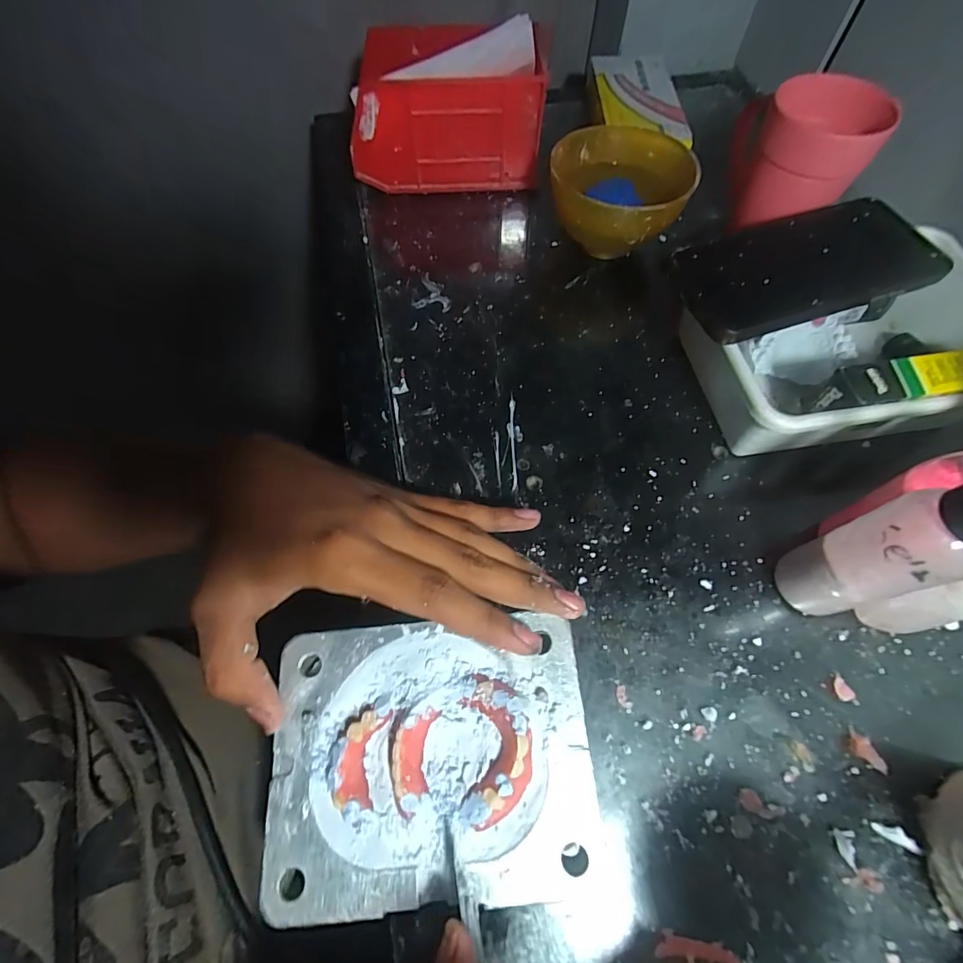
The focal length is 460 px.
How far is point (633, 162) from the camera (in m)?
0.34
